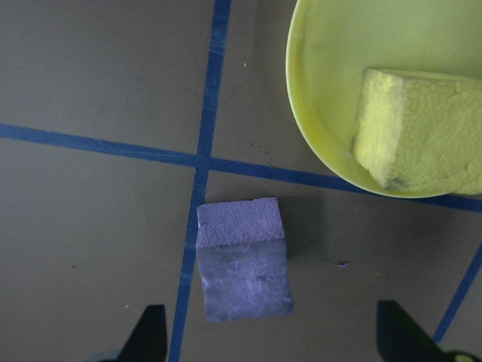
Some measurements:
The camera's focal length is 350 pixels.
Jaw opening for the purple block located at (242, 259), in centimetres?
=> about 5.6 centimetres
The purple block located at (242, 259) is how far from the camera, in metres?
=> about 0.219 metres
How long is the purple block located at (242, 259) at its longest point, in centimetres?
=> about 8.2 centimetres
